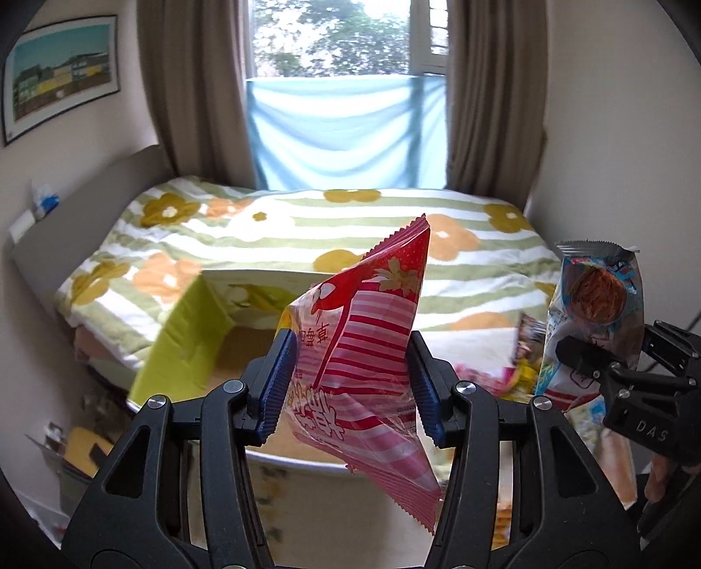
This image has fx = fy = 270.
* **depth order the surface at x=273, y=108 vs the flowered green-striped blanket at x=306, y=228 - farther:** The surface at x=273, y=108
* **viewer distance to the surface at x=121, y=261:** 73.4 cm
* **can see the open yellow-green cardboard box:** Yes
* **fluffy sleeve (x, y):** Not in the image
* **the surface at x=487, y=73 depth:** 89.4 cm
